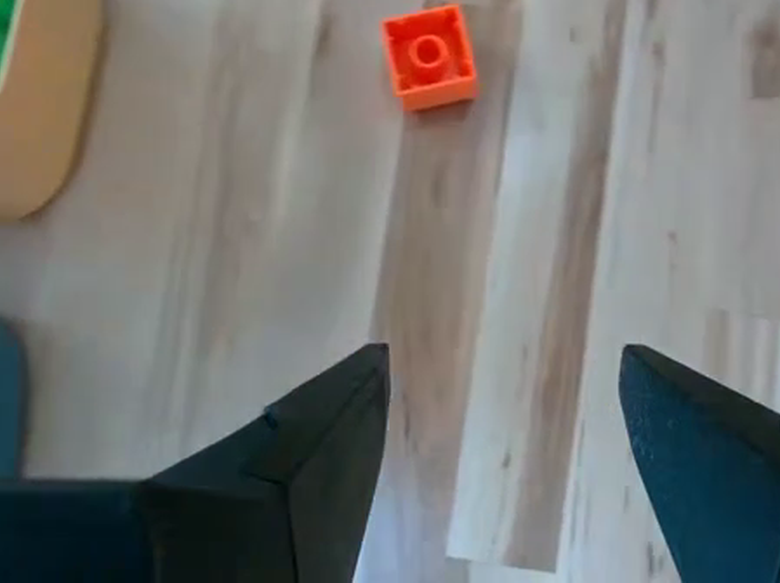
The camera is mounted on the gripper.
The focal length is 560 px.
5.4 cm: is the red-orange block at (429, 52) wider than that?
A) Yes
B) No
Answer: B
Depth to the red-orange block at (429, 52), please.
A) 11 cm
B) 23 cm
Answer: B
